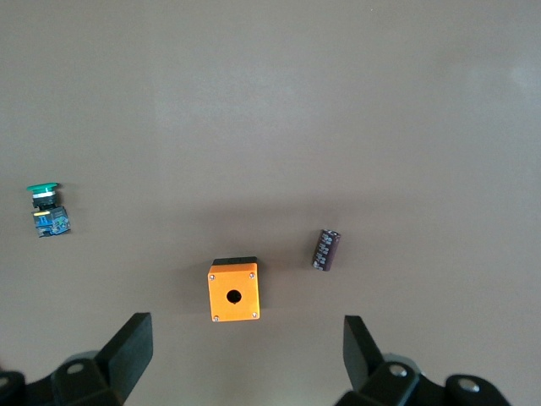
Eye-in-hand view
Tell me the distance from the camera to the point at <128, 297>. 21.4 inches
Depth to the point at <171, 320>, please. 21.9 inches
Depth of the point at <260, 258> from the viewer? 21.3 inches
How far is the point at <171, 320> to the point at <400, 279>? 15.6 inches
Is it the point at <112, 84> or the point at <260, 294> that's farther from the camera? The point at <260, 294>
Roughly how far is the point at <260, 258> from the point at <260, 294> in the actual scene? 2.6 inches
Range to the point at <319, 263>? 20.5 inches
